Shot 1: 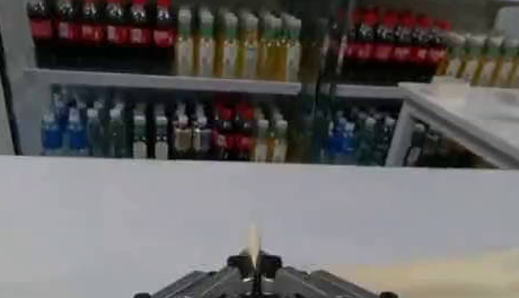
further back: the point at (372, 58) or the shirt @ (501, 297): the point at (372, 58)
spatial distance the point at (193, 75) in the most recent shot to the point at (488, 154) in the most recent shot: 0.8 m
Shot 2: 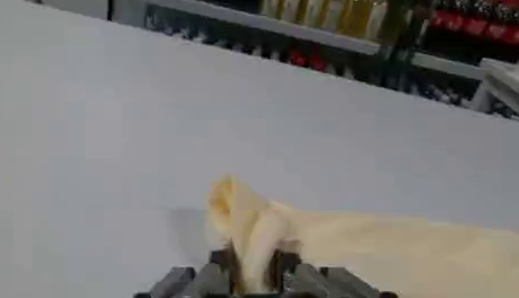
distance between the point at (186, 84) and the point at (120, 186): 0.2 m
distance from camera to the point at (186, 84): 0.5 m
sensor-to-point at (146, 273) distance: 0.2 m
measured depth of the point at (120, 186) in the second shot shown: 0.3 m
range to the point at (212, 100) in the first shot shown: 1.4 m
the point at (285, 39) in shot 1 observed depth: 1.3 m
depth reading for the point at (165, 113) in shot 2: 0.4 m
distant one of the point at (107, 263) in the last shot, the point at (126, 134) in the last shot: the point at (126, 134) in the last shot
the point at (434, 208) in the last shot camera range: 0.4 m
